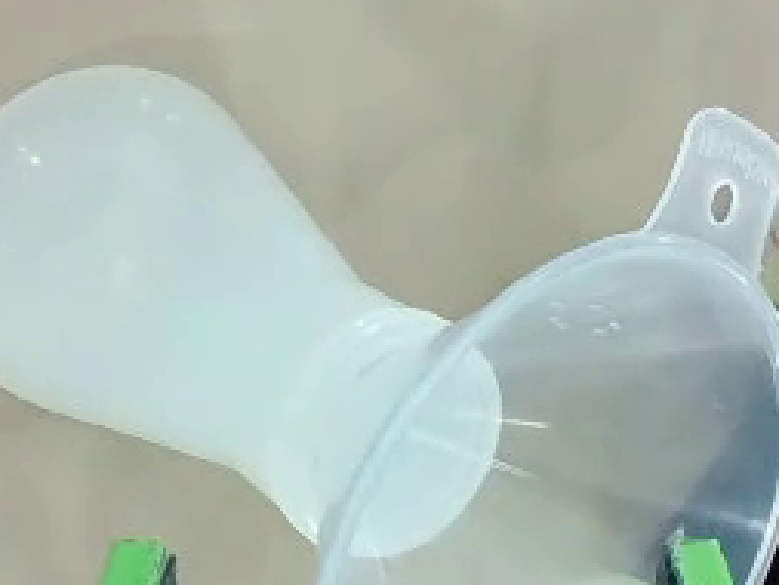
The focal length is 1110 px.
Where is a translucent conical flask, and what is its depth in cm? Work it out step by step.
Pixel: (133, 272)
Opposite edges: (88, 421), (261, 159)
Apparent size = √((261 − 88)² + (421 − 159)²) = 314 px
Real size ≈ 10.0 cm
Depth = focal length × real size / apparent size = 1110 × 10.0 / 314 = 35.4 cm
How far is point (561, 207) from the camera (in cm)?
43.6
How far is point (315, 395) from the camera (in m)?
0.19
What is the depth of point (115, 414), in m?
0.34
